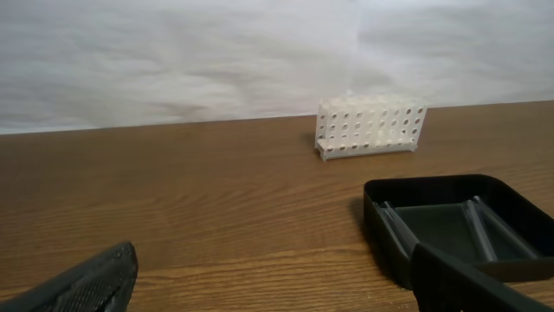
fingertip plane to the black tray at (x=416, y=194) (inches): 9.8
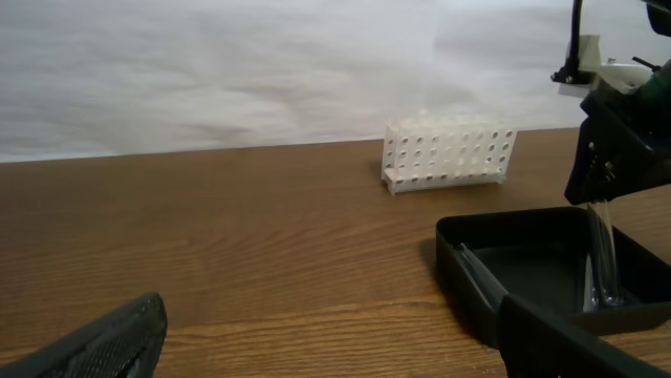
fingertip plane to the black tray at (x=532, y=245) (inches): 10.1
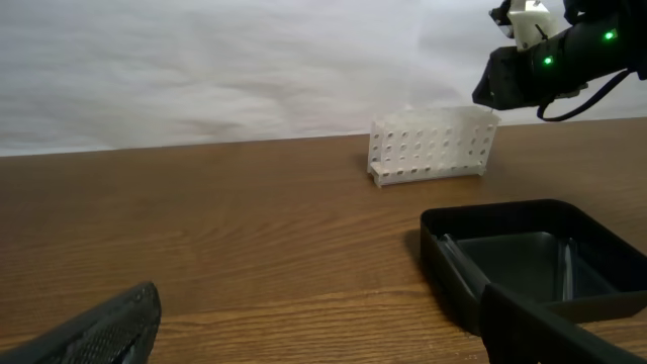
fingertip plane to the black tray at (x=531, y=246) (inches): 9.5
